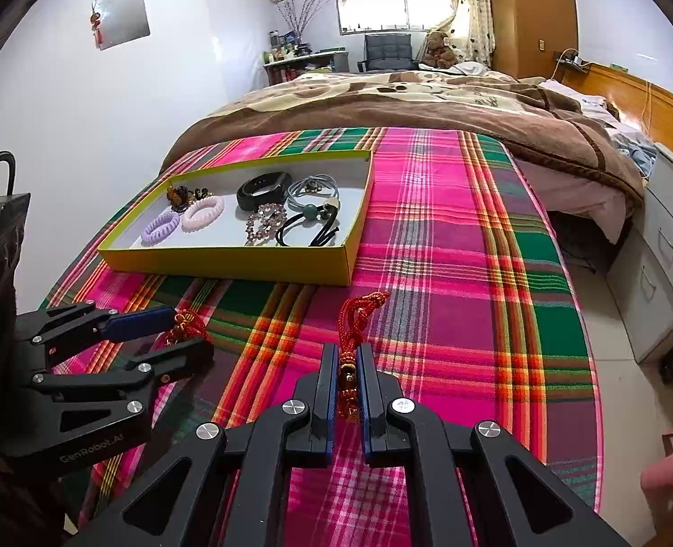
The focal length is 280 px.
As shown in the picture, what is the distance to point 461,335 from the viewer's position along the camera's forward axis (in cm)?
14.2

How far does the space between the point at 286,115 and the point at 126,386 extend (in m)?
0.867

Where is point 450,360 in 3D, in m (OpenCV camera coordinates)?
(0.060, 0.045, 0.133)

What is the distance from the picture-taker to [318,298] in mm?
176

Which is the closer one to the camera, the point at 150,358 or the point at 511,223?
the point at 150,358

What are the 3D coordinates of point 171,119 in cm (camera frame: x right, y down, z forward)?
(-109.0, -101.9, 138.1)

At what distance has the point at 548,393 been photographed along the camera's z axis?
10.5 centimetres

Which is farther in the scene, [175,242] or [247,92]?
[247,92]

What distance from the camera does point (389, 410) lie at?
0.076 metres

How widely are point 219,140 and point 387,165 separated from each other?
2.335ft

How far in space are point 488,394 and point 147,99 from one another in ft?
6.431

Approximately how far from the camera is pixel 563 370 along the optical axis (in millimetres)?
111

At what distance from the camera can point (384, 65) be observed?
6.738 ft

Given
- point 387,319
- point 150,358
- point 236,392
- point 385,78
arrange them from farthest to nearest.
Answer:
point 385,78
point 387,319
point 236,392
point 150,358

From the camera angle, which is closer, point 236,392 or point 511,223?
point 236,392

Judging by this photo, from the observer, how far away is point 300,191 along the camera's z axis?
0.896 ft

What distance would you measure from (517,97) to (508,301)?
1234 mm

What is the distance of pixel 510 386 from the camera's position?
11.4 centimetres

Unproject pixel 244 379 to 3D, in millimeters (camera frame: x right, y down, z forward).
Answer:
(-52, 59, 142)

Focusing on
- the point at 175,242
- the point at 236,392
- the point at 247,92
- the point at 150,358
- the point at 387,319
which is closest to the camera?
the point at 150,358

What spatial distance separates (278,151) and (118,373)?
37.6cm

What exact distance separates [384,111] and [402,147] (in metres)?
0.470

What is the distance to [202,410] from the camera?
0.129 metres
